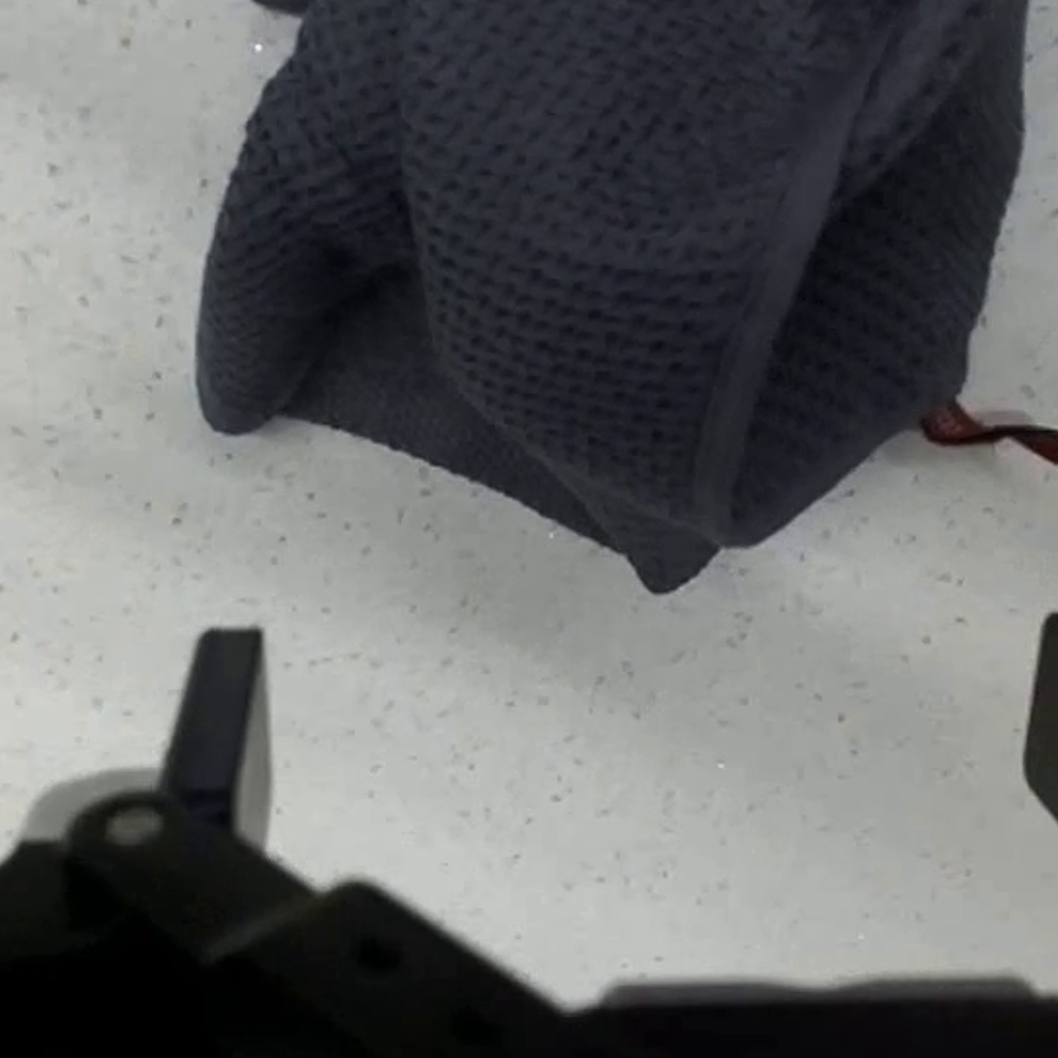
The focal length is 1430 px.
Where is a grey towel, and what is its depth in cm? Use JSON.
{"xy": [661, 186], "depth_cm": 22.7}
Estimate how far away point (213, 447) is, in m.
0.336
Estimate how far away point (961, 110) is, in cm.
22.9
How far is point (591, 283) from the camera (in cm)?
23.0
